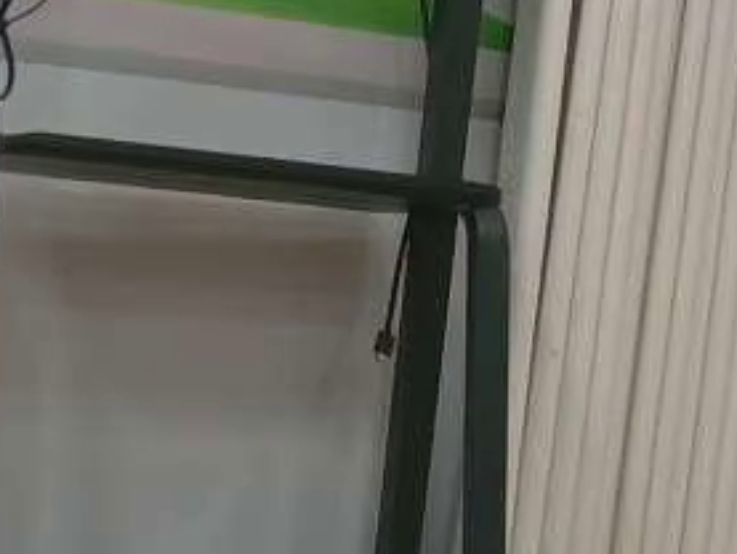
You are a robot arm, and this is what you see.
Prompt: What is the true 3D distance from pixel x=597, y=257 to pixel x=336, y=118? A rough figure will do.
Response: about 0.3 m

Prompt: What is the true 3D distance from pixel x=139, y=520 to pixel x=97, y=259? A rough figure will do.
Response: about 0.3 m

Prompt: Tell me if pixel x=597, y=257 is nearer to the camera than 2.6 m.
Response: yes

Prompt: Depth of pixel x=442, y=246 from the viewer? A rough figure will do.
Response: about 1.2 m

Prompt: Of pixel x=35, y=174 and pixel x=690, y=59, which one is farther from the camera?
Response: pixel x=690, y=59

Prompt: Between pixel x=35, y=174 and pixel x=690, y=59, what's the distance? A rough figure will do.
Response: about 0.8 m

Prompt: In this picture, how far from the camera is pixel x=139, y=520? A rough figure will do.
Response: about 1.2 m

